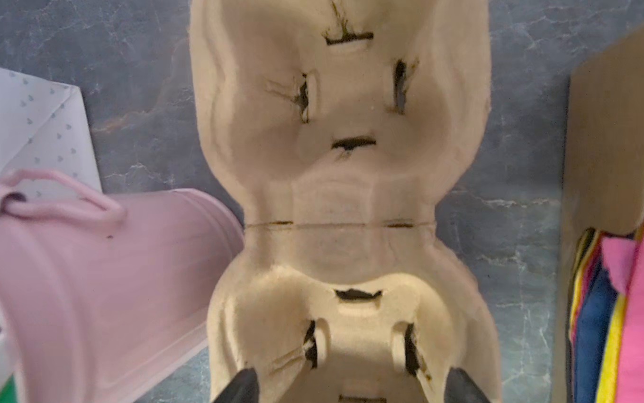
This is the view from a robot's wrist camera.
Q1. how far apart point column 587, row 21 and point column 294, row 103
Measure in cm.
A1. 13.7

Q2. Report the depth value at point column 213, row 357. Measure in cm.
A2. 12.4

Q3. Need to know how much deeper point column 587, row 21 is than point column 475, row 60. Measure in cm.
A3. 3.7

